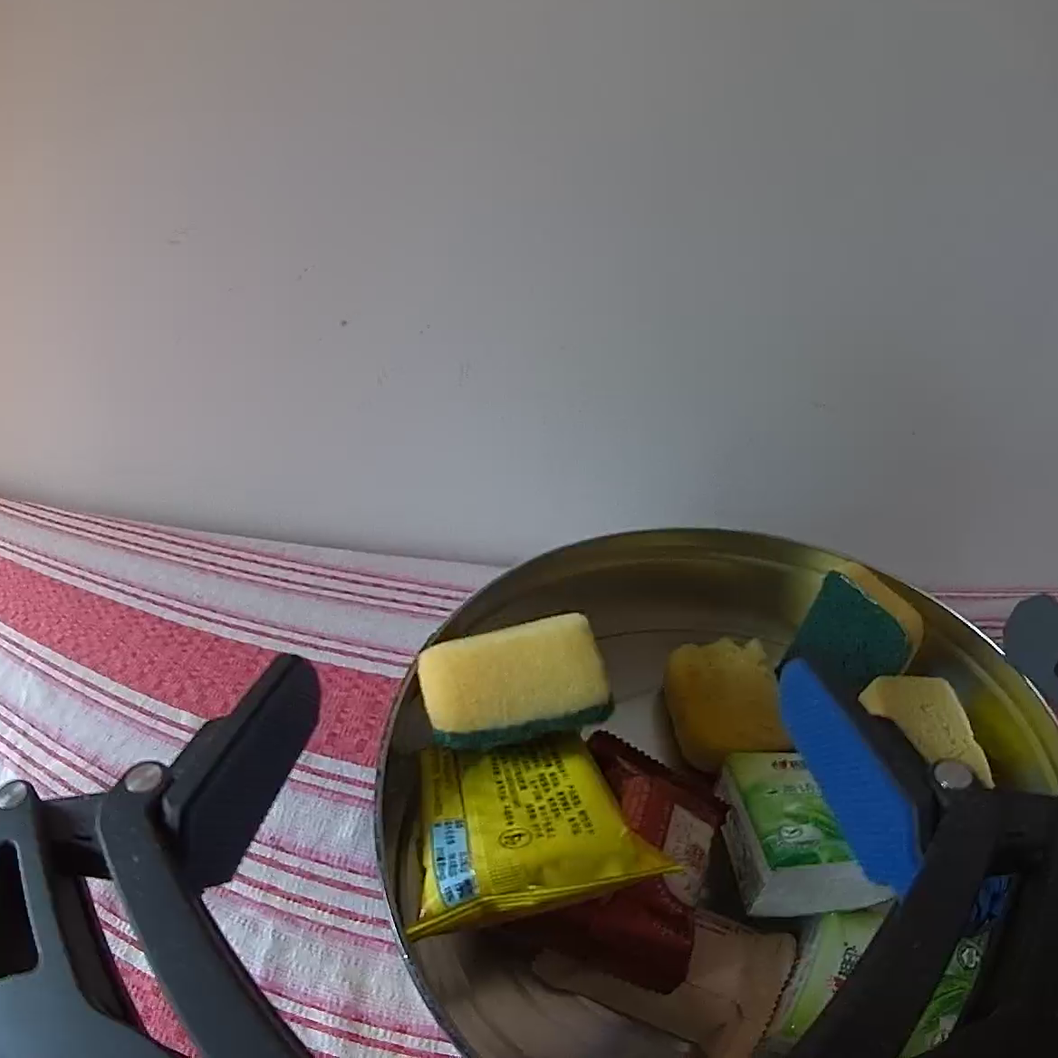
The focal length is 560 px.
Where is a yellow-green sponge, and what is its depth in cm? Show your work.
Pixel: (531, 679)
Endpoints: (424, 705), (603, 663)
Apparent size = sqrt((603 - 424)**2 + (705 - 663)**2) = 184 px
Actual size ~ 4.1 cm
Depth = focal length * actual size / apparent size = 560 * 4.1 / 184 = 12.5 cm
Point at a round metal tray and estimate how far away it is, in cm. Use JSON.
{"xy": [652, 593], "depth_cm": 21.3}
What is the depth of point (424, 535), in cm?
28.7
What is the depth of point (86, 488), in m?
0.28
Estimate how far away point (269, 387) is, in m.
0.25
